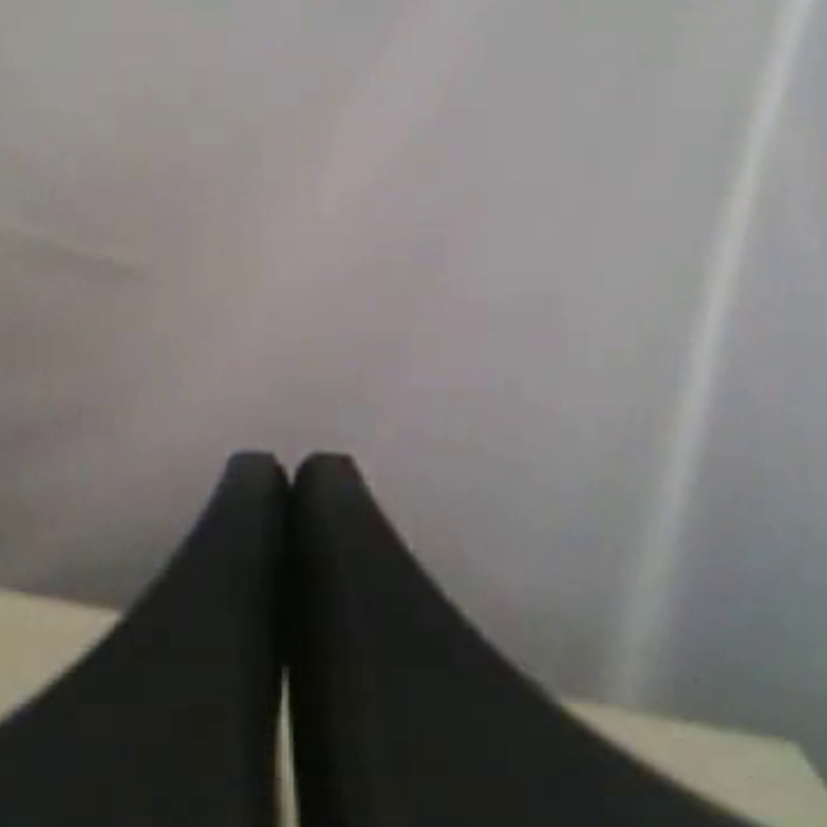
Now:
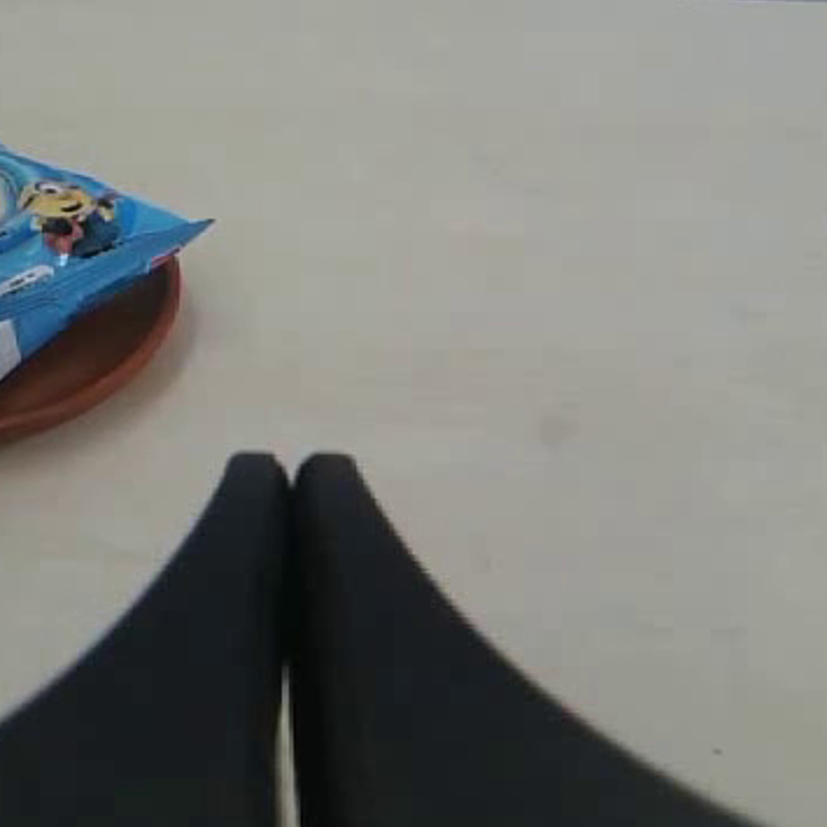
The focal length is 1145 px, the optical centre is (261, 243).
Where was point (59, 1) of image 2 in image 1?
out of view
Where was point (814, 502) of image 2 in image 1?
out of view
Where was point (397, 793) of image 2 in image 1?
on the gripper
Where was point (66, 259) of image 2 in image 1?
out of view
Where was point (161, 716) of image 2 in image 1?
on the gripper
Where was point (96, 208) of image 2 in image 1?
out of view
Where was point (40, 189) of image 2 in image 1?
out of view
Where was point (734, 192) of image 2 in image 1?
out of view
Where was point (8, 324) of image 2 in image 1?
out of view
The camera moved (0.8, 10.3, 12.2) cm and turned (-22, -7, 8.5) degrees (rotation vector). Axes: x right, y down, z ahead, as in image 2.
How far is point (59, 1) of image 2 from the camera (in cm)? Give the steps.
In image 1: out of view, so can't triangulate
Estimated depth ≈ 67.0 cm
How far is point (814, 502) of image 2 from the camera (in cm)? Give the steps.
In image 1: out of view, so can't triangulate
Estimated depth ≈ 36.0 cm
